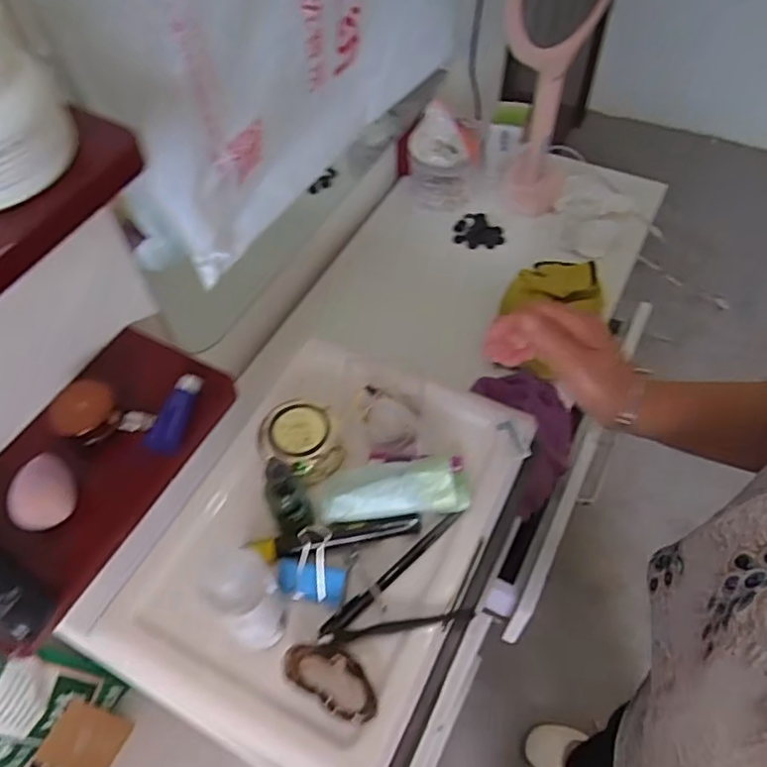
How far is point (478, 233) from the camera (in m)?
0.929
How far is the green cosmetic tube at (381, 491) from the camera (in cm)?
48.9
